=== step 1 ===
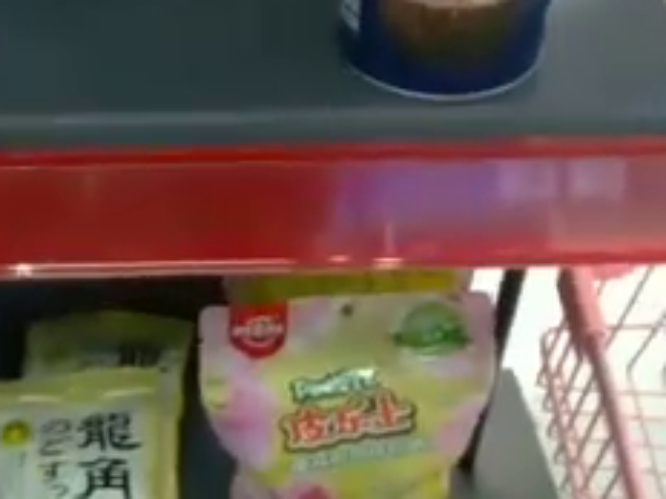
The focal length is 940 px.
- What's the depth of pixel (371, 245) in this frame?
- Its depth is about 298 millimetres.
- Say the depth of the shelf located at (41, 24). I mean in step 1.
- The depth is 326 millimetres.
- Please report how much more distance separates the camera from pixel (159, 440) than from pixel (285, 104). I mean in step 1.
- 387 millimetres more distance.
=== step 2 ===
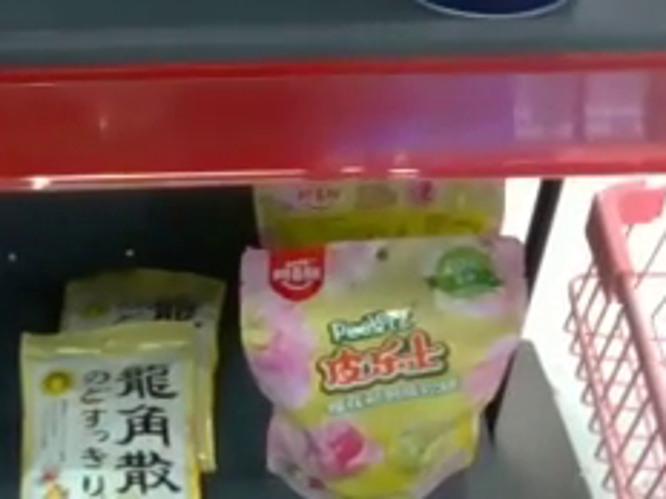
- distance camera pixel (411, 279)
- Approximately 587 millimetres.
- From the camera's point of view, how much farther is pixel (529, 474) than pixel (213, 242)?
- My estimate is 475 millimetres.
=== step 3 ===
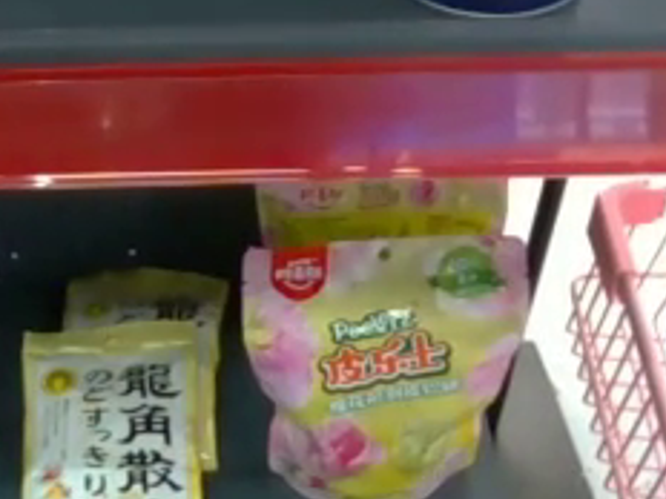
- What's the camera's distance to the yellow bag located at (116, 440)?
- Somewhere near 673 millimetres.
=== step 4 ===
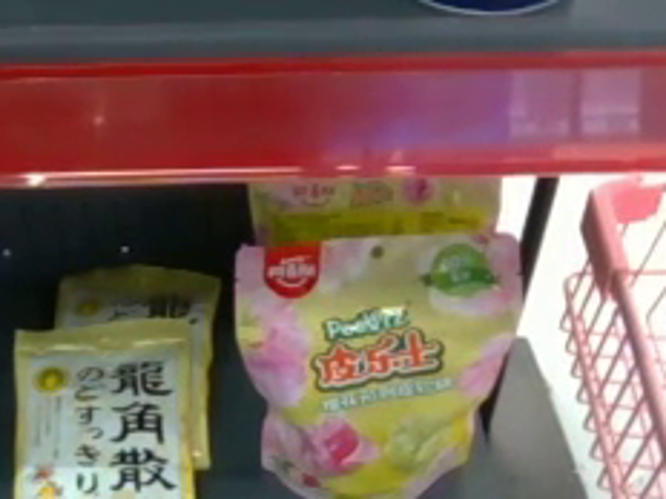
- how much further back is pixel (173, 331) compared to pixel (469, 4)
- Roughly 397 millimetres farther from the camera.
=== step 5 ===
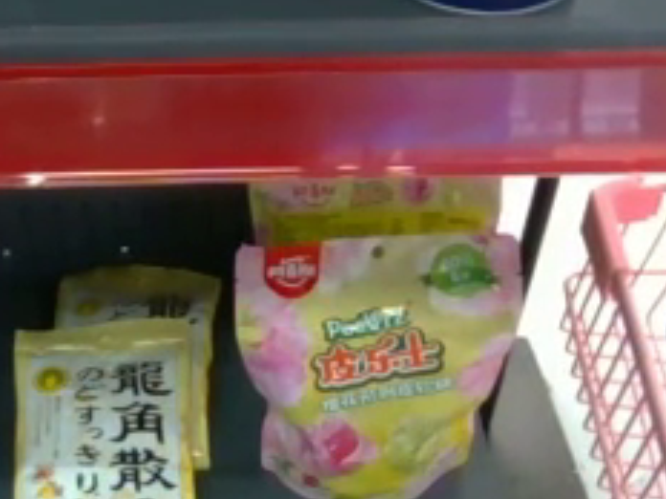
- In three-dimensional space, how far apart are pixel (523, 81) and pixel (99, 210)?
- About 530 millimetres, straight-line.
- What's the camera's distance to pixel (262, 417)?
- Looks like 733 millimetres.
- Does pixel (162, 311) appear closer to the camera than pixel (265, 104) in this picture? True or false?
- false
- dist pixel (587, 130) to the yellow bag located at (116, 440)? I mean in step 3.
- Best guess: 458 millimetres.
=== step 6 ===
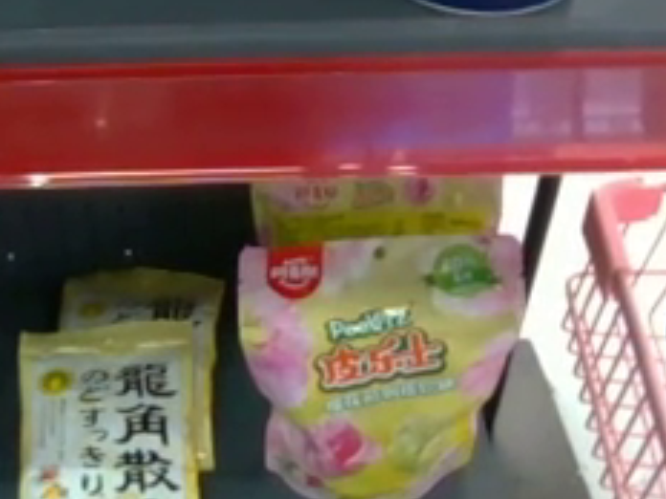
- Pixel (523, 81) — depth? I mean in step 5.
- Its depth is about 321 millimetres.
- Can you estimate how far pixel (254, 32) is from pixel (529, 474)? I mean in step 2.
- It's about 1079 millimetres.
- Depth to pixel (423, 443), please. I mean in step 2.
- Pixel (423, 443) sits about 661 millimetres away.
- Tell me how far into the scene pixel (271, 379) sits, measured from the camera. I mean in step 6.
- That's 601 millimetres.
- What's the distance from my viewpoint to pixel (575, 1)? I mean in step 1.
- Maybe 350 millimetres.
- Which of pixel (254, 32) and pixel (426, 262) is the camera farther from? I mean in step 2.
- I'd go with pixel (426, 262).
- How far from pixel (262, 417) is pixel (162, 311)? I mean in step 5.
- It's about 116 millimetres.
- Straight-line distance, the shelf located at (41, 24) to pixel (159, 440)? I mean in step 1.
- About 417 millimetres.
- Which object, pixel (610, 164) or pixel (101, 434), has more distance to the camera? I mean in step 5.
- Looks like pixel (101, 434).
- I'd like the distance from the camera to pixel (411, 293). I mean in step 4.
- Its depth is about 585 millimetres.
